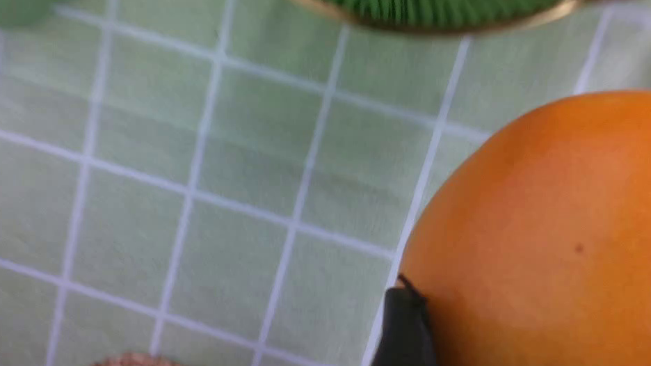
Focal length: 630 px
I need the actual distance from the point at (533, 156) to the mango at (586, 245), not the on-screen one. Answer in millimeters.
18
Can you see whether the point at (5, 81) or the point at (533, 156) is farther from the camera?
point at (5, 81)
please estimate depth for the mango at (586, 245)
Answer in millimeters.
95
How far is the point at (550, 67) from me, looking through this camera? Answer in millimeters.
201
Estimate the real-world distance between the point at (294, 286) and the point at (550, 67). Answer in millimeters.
115
